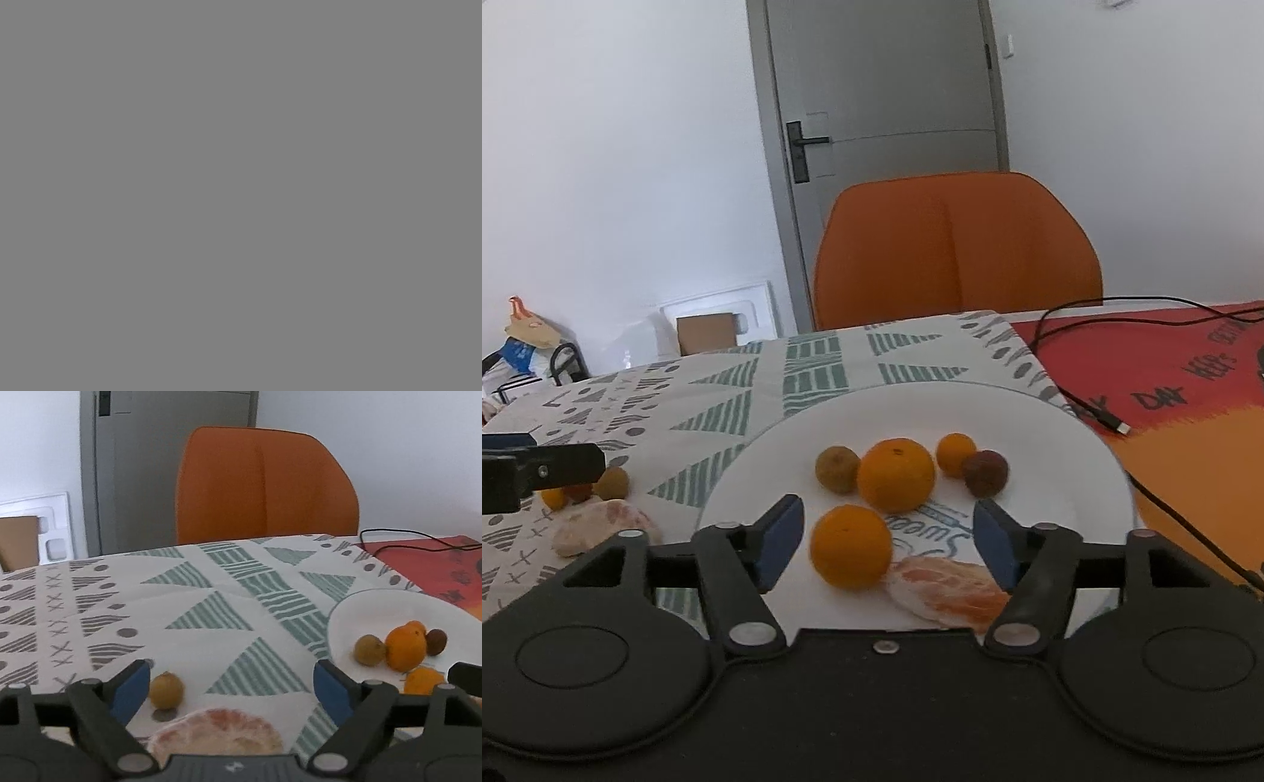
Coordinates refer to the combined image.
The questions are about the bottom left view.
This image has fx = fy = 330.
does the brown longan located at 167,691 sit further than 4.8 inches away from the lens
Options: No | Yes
Yes
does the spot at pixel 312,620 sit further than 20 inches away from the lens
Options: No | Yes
No
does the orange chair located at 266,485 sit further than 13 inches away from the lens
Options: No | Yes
Yes
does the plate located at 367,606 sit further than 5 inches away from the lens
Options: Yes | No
Yes
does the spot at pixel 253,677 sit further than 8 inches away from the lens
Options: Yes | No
Yes
